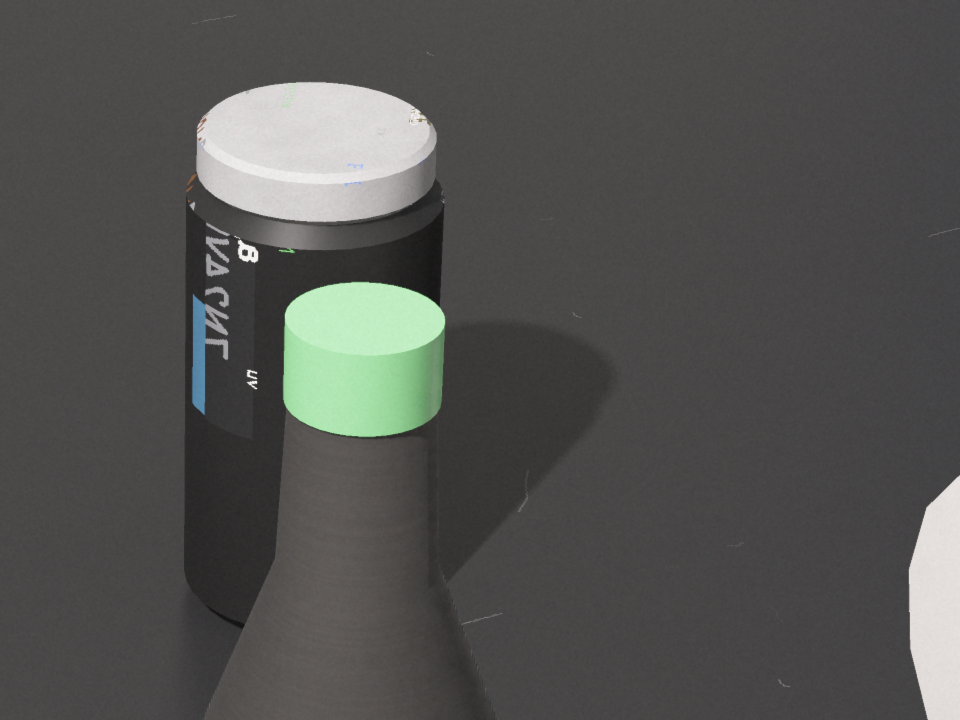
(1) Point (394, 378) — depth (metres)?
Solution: 0.632 meters.
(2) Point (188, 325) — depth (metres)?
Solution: 0.945 meters.
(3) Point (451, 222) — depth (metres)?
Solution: 1.219 meters.
